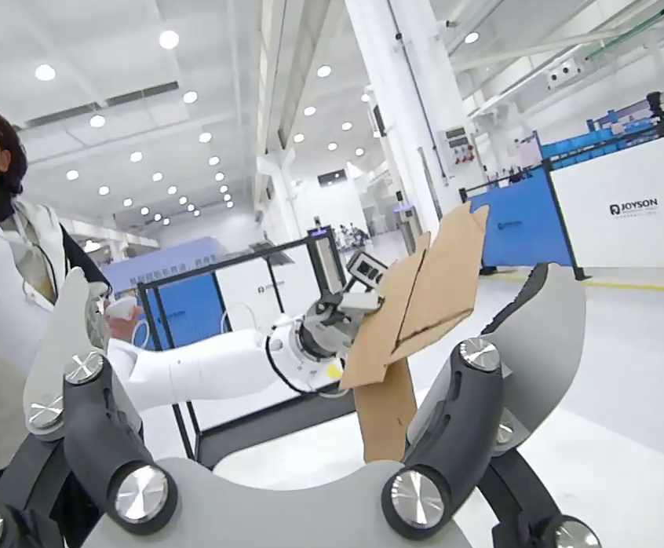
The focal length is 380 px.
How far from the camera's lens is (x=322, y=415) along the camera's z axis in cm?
148.7

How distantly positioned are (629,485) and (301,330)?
16.54 inches

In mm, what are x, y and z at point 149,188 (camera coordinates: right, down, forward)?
(-2967, -1318, 5709)

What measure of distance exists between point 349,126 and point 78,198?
4261mm

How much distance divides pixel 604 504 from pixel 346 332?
0.339 m

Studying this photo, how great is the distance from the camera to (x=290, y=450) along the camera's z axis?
0.743 m

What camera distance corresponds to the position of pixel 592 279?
11.577 feet

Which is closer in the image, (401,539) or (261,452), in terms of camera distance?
(401,539)

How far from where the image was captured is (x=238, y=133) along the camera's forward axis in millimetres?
5950

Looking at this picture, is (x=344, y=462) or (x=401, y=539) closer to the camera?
(x=401, y=539)

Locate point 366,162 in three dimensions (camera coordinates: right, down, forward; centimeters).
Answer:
(48.4, -174.4, 607.6)

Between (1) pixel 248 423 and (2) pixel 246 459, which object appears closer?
(2) pixel 246 459

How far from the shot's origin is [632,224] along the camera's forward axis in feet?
9.961

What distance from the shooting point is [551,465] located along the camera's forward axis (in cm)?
52.2

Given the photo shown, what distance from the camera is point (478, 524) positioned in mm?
462

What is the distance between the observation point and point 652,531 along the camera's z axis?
0.385 metres

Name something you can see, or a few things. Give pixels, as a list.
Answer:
- carton (418,315)

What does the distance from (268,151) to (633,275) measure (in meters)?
4.882
